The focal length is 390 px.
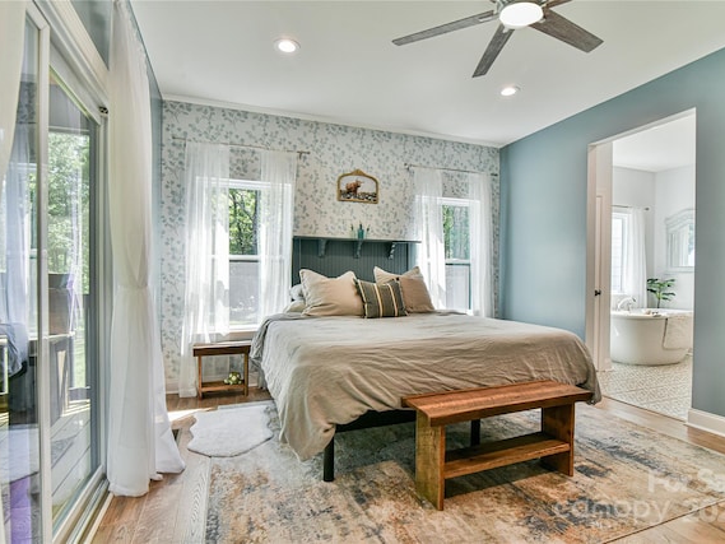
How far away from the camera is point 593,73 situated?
314cm

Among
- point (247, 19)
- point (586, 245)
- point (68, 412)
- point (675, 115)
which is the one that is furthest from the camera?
point (586, 245)

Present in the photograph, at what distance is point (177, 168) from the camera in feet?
12.4

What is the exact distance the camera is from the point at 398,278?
152 inches

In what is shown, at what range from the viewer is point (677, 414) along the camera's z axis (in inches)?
121

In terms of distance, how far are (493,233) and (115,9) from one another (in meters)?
4.29

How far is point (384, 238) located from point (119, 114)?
2.89 meters

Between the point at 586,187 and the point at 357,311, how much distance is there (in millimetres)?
2643

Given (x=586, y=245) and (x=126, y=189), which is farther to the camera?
(x=586, y=245)

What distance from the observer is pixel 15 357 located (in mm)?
1313

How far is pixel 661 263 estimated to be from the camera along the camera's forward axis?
20.2 ft

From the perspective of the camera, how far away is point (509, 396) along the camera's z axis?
2.11 m

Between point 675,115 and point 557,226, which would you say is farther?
point 557,226

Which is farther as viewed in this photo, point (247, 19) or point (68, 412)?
point (247, 19)

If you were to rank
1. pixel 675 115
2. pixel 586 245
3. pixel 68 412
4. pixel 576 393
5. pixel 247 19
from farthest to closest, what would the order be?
pixel 586 245, pixel 675 115, pixel 247 19, pixel 576 393, pixel 68 412

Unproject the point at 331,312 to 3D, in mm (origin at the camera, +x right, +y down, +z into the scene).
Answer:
(-259, 351, 3394)

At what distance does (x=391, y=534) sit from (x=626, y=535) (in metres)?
0.99

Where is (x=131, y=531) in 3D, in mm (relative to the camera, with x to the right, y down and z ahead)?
(-984, 1112, 1712)

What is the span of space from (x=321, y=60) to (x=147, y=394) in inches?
101

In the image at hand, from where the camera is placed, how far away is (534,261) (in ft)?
15.0

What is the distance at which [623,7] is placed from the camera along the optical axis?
7.62ft

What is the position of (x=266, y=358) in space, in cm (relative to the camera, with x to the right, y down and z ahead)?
(-71, 65, 296)

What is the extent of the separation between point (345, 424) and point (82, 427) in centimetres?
129
